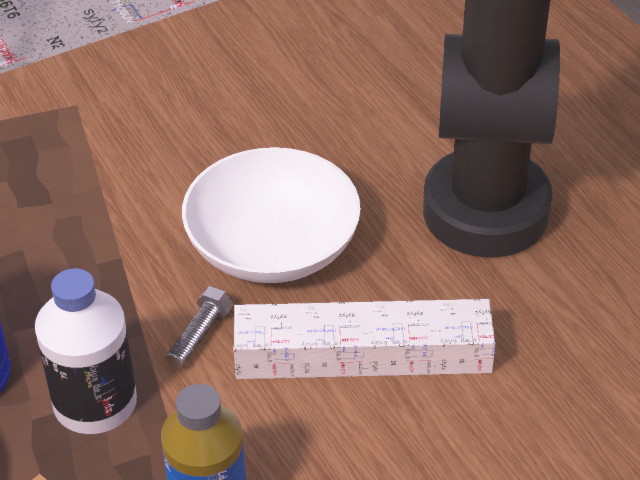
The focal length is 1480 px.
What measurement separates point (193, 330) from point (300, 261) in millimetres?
122

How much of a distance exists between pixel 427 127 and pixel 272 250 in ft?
0.693

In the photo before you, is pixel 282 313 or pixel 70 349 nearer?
pixel 70 349

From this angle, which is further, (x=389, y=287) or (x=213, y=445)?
(x=389, y=287)

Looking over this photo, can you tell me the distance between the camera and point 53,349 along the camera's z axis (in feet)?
3.484

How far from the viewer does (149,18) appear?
272.8 centimetres

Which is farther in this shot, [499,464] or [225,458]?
[499,464]

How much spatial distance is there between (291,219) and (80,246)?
0.181 meters

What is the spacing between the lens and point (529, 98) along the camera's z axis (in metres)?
1.142

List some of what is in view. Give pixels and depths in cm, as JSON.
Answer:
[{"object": "bottle", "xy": [85, 355], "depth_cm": 106.0}]

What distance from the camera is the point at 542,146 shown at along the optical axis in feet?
4.415

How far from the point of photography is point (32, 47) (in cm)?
267.2

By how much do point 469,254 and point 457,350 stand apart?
0.424 feet

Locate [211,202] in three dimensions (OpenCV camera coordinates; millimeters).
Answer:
(-93, -32, 1270)

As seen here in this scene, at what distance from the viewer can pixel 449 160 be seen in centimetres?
128.3

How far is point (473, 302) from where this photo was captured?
3.822ft

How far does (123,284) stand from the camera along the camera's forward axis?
1232 millimetres

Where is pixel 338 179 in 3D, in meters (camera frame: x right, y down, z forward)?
(0.016, -0.052, 1.265)
